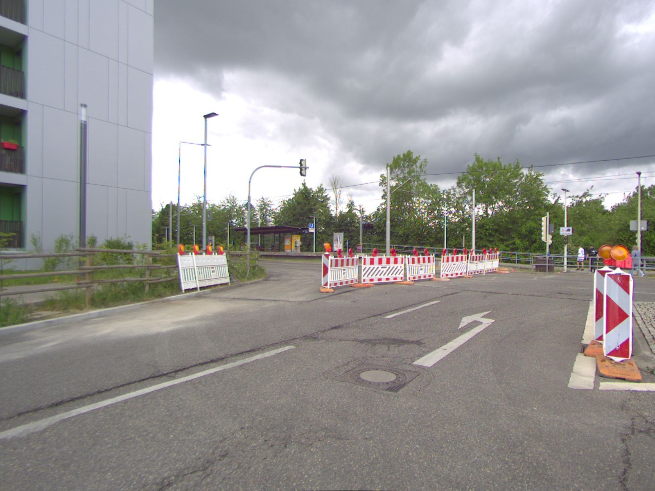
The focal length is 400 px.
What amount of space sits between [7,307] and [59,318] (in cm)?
76

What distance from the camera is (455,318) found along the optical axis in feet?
25.6

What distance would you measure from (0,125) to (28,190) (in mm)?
3316

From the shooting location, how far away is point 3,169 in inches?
628

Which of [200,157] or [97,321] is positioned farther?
[200,157]

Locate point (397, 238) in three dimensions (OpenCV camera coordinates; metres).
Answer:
(8.29, -0.76, 47.37)

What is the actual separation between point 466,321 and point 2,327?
778cm

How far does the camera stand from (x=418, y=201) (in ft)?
152

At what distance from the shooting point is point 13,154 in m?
16.5

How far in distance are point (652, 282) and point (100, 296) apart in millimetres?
17992

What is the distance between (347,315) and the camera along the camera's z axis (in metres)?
8.22

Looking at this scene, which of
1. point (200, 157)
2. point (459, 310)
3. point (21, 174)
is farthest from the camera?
point (21, 174)

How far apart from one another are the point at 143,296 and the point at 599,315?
9.13 metres

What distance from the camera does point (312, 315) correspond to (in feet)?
26.6

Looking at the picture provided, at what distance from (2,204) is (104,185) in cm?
372

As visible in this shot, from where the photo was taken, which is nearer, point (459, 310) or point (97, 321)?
point (97, 321)

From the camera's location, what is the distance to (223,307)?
8.98m

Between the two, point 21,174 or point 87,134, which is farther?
point 87,134

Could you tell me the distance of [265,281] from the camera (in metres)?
15.2

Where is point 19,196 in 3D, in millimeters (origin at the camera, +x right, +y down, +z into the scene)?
(-12085, -1844, 16669)

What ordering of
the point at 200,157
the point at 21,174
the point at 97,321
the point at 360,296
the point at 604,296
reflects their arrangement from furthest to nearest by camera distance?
the point at 21,174, the point at 200,157, the point at 360,296, the point at 97,321, the point at 604,296

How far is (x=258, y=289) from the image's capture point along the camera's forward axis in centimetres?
1239

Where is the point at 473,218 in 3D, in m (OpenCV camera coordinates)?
(15.23, -2.74, 41.32)
